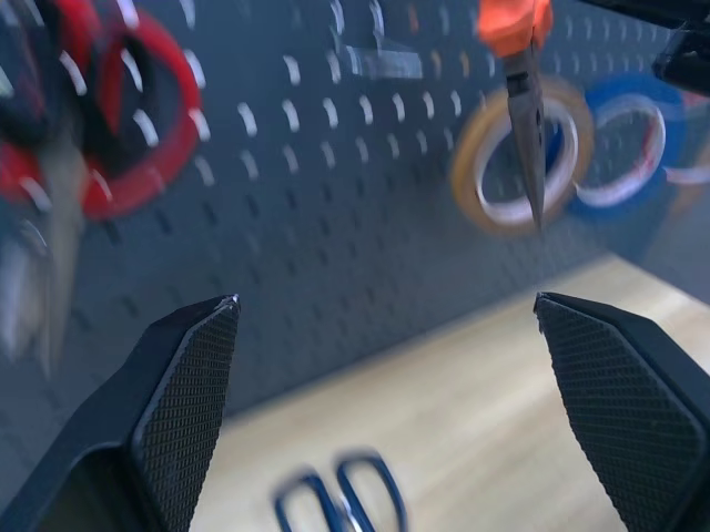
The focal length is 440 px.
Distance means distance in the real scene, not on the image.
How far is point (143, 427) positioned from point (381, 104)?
224 mm

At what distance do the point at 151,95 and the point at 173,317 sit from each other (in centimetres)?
13.8

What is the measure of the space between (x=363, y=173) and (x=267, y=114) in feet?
0.24

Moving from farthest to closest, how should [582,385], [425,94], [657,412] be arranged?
[425,94] > [582,385] > [657,412]

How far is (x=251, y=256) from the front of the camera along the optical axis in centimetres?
25.7

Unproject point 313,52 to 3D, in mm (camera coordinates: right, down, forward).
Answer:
(-20, -105, 212)

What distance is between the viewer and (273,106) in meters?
0.21

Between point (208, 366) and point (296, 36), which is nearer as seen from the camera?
point (208, 366)

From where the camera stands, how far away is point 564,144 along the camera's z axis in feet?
0.95

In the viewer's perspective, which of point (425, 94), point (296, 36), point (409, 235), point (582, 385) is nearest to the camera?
point (582, 385)

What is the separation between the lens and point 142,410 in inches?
2.38

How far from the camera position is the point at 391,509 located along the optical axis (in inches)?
11.57

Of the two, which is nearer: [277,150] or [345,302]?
[277,150]

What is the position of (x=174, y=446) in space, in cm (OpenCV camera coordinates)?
(-2.8, 2.7, 6.7)

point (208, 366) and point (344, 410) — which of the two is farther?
point (344, 410)

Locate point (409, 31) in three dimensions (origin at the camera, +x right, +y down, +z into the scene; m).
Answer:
(0.029, -0.127, 0.232)

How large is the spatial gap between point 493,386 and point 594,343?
0.33m

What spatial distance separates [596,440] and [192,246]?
205mm

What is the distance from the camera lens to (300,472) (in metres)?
0.31

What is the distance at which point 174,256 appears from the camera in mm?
230

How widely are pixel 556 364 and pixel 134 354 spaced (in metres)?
0.09

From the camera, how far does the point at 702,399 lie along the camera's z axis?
61mm

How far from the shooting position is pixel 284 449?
32.3cm
